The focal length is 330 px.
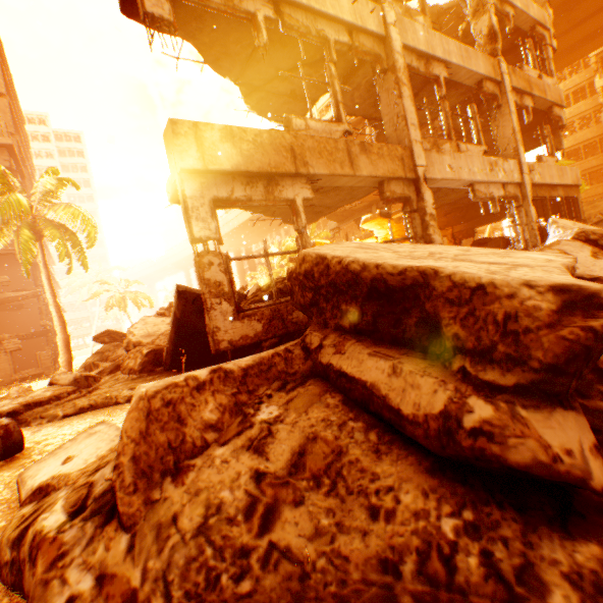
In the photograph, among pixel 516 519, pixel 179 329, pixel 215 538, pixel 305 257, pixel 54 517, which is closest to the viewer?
pixel 516 519

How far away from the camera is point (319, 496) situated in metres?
2.35

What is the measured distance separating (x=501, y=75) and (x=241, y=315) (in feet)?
35.0

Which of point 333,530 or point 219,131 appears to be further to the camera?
point 219,131

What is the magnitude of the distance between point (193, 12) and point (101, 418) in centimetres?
724

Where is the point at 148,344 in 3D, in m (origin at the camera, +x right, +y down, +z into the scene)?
(-4.09, 1.16, 8.74)

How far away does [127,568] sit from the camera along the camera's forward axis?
2.10m

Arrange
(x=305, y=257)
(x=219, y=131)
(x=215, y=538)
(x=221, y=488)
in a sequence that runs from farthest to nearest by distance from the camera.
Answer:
(x=219, y=131) → (x=305, y=257) → (x=221, y=488) → (x=215, y=538)

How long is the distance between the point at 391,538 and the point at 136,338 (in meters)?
8.80

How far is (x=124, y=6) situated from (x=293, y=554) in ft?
25.2

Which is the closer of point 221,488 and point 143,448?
point 221,488

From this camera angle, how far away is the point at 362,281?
3.14m

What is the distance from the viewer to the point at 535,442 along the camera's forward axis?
1.78 metres

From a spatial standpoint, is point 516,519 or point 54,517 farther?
point 54,517

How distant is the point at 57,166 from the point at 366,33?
2760 inches

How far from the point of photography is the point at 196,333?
6518mm

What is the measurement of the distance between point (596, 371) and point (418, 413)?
1505 millimetres

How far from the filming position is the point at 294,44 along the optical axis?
6.78 meters

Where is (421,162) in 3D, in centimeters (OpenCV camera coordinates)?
(252, -292, 680)

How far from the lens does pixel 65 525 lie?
2.46 meters

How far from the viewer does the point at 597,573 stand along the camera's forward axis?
1603mm

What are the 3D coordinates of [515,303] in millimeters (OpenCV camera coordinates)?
(1356, 10, 2056)

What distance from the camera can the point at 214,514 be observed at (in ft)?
7.35
